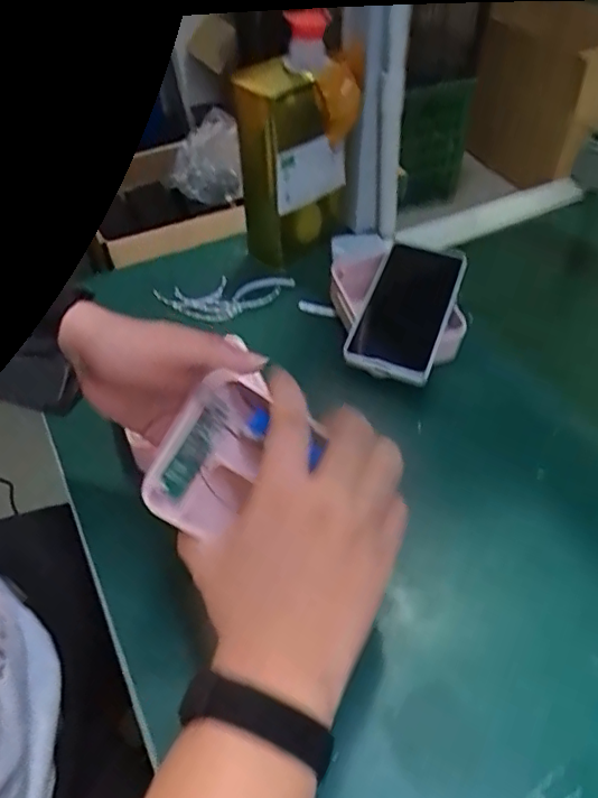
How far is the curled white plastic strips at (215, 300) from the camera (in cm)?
68.8
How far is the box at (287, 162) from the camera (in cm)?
69.1
